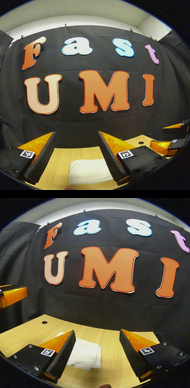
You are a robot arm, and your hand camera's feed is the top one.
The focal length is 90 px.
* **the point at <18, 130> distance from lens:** 0.424 meters
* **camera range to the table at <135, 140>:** 0.678 meters
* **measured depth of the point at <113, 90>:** 0.578 meters
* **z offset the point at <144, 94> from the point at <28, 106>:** 0.157 meters
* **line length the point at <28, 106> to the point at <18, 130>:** 0.282 meters
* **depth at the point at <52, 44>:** 0.521 meters
